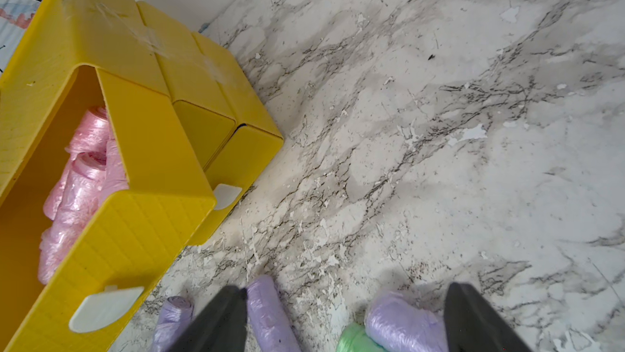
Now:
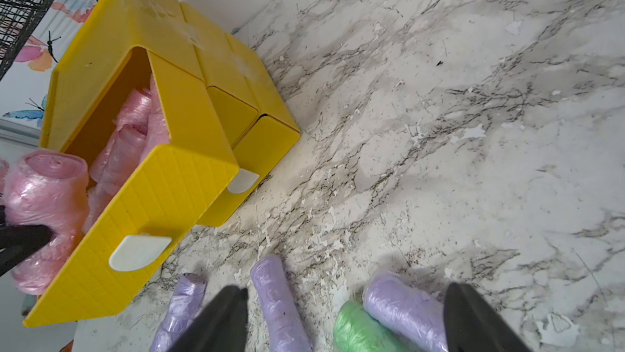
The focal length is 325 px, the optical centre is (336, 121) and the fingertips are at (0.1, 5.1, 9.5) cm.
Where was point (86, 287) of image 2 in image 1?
out of view
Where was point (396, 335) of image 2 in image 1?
out of view
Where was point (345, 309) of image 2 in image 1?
[346, 335]
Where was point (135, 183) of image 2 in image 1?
[89, 238]
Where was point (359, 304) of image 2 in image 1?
[360, 327]
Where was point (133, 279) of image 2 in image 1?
[104, 333]
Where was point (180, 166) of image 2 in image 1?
[144, 211]
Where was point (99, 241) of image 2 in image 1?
[54, 305]
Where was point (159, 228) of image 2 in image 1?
[127, 277]
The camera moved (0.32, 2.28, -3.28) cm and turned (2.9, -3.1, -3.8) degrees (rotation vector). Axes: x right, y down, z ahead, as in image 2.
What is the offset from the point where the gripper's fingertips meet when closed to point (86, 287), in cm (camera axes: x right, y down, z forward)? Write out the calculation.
In image 1: out of view, so can't triangulate
Depth ≈ 25.3 cm
Right of the camera ≈ -19.6 cm
Down from the camera ≈ 12.1 cm
From the fingertips = (right, down, depth) − fingertips = (-19.6, 12.1, 25.3) − (0.1, 5.1, 9.5) = (-19.7, 7.0, 15.8) cm
Would the fingertips close on that exact spot? no
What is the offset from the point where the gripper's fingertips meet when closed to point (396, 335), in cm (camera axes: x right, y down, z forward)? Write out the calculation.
In image 1: out of view, so can't triangulate
Depth ≈ 28.2 cm
Right of the camera ≈ 5.2 cm
Down from the camera ≈ 17.4 cm
From the fingertips = (right, down, depth) − fingertips = (5.2, 17.4, 28.2) − (0.1, 5.1, 9.5) = (5.1, 12.3, 18.7) cm
Would the fingertips close on that exact spot? no
